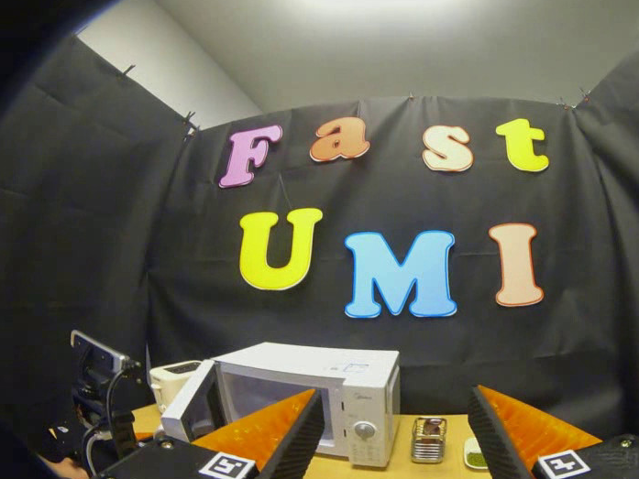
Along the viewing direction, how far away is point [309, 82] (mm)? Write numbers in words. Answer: two thousand two hundred sixty-six millimetres
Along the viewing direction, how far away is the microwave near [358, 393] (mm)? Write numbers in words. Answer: four hundred fifty-nine millimetres
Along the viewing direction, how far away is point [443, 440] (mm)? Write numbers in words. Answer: four hundred nineteen millimetres
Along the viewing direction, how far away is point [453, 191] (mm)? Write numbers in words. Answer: eight hundred eighty-eight millimetres
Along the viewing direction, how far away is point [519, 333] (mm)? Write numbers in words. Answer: six hundred eighty-three millimetres
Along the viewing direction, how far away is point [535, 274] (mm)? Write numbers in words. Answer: seven hundred sixteen millimetres
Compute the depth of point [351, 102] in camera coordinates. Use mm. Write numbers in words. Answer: one thousand one hundred forty millimetres
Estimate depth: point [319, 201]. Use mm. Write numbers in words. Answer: one thousand thirty millimetres
